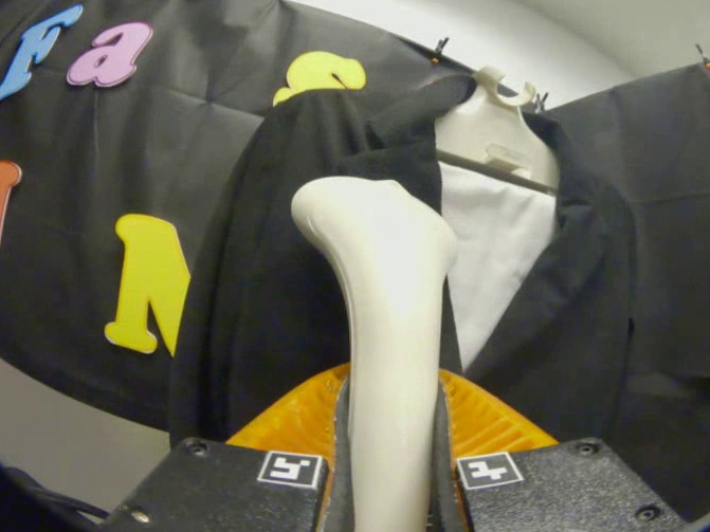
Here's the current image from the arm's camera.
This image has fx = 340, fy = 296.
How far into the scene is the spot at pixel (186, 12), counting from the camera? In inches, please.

20 inches

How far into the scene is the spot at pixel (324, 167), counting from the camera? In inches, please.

9 inches

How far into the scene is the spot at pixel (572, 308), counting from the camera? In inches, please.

9 inches

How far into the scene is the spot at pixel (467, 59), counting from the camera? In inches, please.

32 inches

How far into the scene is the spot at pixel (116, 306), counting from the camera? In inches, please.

22 inches

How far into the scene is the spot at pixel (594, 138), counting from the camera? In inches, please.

24 inches

